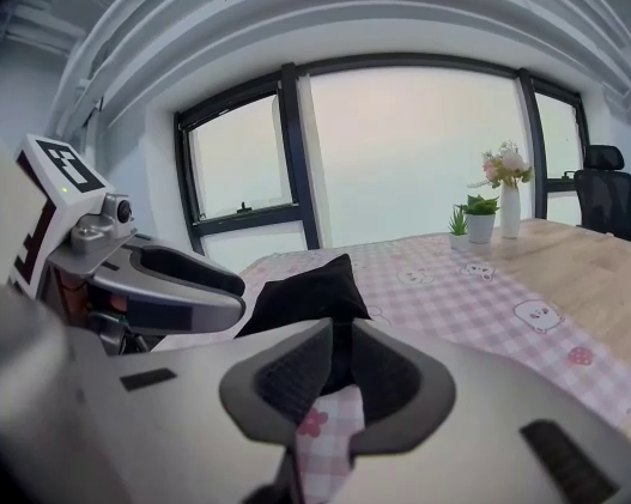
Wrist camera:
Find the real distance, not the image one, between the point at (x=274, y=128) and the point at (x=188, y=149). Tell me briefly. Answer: I'd say 703 mm.
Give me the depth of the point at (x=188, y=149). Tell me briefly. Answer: It's roughly 1103 mm from the lens.
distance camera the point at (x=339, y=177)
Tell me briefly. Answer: Roughly 1014 mm from the viewpoint.
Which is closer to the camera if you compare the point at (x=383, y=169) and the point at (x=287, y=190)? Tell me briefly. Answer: It looks like the point at (x=383, y=169) is nearer.
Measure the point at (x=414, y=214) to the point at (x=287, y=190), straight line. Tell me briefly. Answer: They're about 804 mm apart.
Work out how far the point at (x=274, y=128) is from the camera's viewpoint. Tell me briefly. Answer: Close to 976 mm.
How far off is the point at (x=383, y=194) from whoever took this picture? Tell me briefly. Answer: Maybe 987 mm.
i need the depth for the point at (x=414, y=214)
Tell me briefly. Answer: I'd estimate 984 mm.
